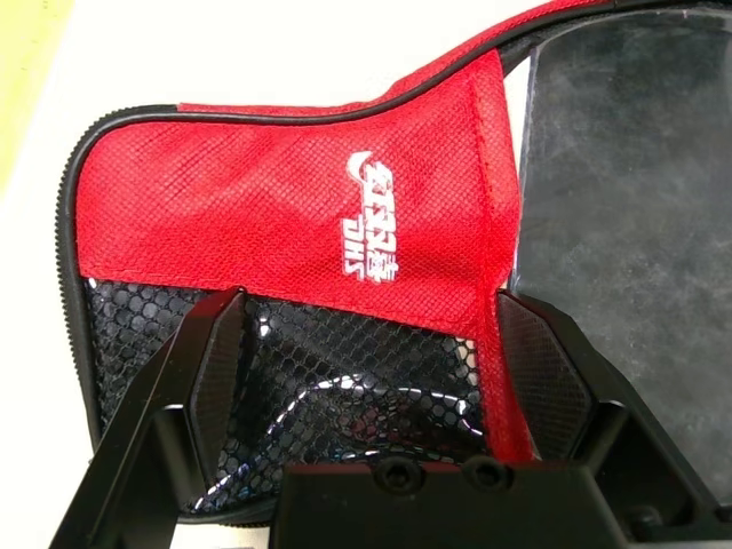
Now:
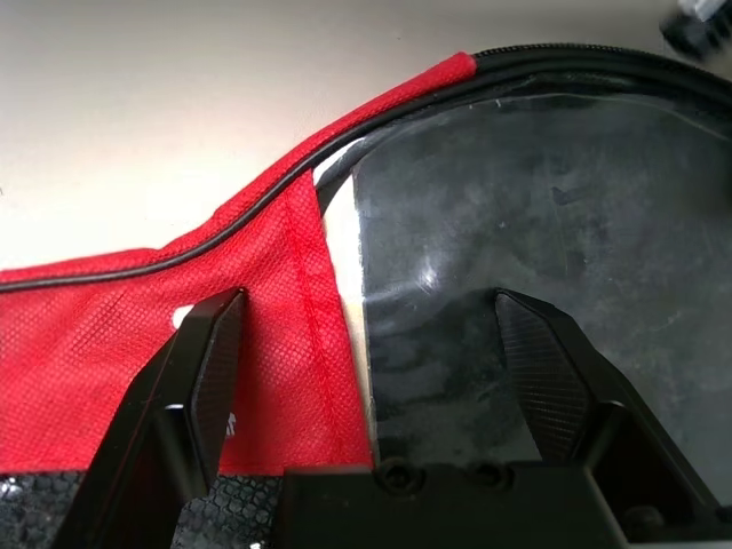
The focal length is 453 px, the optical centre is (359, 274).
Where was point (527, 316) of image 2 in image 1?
on the gripper
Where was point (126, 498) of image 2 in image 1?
on the gripper
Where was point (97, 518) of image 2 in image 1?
on the gripper
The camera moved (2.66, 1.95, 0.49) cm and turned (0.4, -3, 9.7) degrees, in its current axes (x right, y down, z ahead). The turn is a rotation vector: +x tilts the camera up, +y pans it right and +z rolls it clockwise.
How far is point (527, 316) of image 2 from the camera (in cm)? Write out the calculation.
Match in image 1: it moves with the camera, so can't triangulate
Depth by eye ≈ 11.6 cm
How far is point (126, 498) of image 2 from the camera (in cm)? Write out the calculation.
Match in image 1: it moves with the camera, so can't triangulate
Depth by eye ≈ 6.6 cm
